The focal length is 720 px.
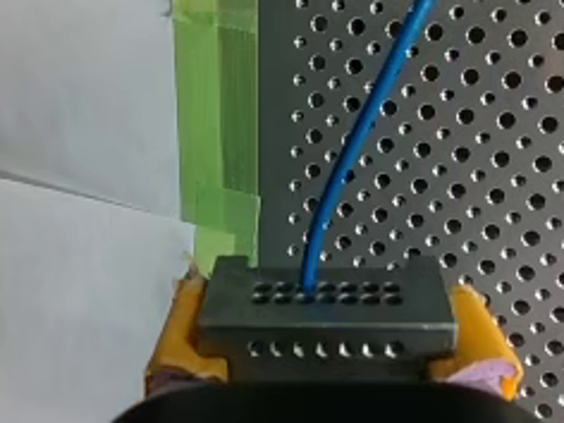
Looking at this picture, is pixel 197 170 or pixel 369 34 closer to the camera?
pixel 369 34

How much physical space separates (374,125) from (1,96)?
245 millimetres

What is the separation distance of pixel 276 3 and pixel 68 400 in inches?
13.21

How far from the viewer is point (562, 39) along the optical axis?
1.103ft

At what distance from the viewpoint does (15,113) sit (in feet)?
1.532

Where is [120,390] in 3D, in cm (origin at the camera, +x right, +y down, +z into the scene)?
(-11.3, 12.6, 51.5)

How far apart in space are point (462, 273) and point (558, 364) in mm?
71

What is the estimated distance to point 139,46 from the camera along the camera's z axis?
1.361 feet

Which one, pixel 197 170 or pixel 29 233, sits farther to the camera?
pixel 29 233

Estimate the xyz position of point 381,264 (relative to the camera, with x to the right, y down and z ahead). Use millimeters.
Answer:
(56, 30, 407)

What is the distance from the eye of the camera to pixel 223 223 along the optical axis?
432 mm

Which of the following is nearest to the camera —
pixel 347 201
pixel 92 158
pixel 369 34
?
pixel 369 34

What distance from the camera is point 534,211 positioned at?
36.4cm

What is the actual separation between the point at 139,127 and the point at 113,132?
19 mm

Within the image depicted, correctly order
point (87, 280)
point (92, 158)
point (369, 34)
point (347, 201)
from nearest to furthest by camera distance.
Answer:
point (369, 34)
point (347, 201)
point (92, 158)
point (87, 280)

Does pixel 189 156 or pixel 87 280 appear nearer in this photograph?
pixel 189 156

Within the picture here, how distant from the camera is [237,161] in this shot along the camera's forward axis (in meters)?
0.415

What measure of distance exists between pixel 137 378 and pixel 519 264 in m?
0.274

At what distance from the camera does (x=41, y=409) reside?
559 mm

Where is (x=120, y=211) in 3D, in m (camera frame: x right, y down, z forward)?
(-0.101, 0.000, 0.458)

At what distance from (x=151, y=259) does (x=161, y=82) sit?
115 millimetres

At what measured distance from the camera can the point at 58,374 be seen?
0.536 metres

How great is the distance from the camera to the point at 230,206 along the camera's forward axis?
426 mm
